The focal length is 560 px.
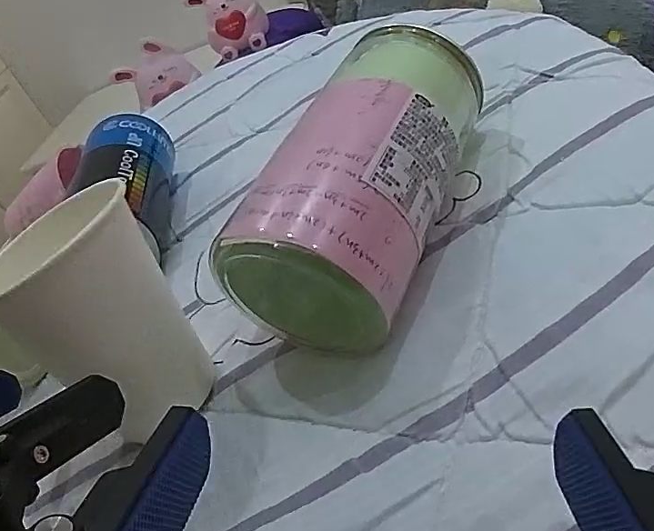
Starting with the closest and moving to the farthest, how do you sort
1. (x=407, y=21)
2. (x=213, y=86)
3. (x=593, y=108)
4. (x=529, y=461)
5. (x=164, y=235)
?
(x=529, y=461), (x=593, y=108), (x=164, y=235), (x=407, y=21), (x=213, y=86)

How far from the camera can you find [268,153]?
34.4 centimetres

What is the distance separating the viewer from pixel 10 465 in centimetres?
12.2

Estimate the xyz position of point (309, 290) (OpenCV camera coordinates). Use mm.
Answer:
(-6, 8, 178)

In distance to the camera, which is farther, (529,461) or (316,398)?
(316,398)

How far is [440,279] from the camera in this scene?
8.17 inches

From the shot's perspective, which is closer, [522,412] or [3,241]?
[522,412]

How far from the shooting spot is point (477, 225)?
0.716 feet

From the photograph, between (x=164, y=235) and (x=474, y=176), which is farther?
(x=164, y=235)

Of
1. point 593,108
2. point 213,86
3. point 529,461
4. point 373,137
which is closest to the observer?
point 529,461

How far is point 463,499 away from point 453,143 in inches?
5.27

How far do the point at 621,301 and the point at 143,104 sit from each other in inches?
30.17

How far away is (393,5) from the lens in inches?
32.56

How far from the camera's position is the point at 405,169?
0.626ft

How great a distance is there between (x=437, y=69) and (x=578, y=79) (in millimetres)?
90

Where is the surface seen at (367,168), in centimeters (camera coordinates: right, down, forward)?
(1.3, -3.2, 18.4)

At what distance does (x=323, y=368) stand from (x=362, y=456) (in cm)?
4.2

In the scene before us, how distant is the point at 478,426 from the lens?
160 millimetres

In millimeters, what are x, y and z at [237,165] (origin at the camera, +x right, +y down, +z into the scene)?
(-56, -62, 347)

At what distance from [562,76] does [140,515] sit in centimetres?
27.3

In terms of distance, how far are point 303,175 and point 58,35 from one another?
1882 millimetres

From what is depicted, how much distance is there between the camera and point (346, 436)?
0.589 ft

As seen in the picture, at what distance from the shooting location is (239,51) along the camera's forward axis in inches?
36.96
